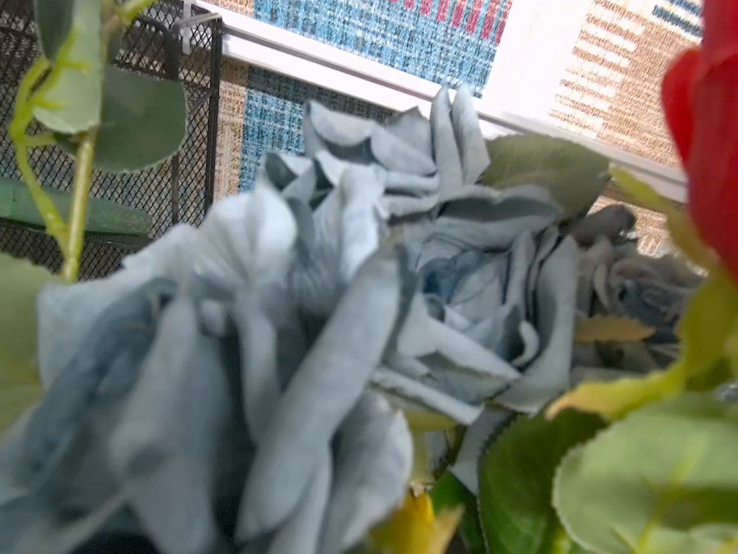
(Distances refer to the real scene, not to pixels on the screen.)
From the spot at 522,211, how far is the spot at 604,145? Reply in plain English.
Straight-line distance, the spot at 522,211 to the spot at 604,145: 42.3 centimeters.

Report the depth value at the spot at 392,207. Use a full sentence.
The spot at 392,207 appears at a camera distance of 9.8 centimeters.

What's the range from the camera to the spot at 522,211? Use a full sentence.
From the lens, the spot at 522,211 is about 10.2 centimeters away.

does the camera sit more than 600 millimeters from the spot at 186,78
Nope.

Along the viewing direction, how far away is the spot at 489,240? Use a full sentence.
The camera sees the spot at 489,240 at a depth of 10.2 centimeters.

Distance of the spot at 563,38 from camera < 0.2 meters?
Nope.

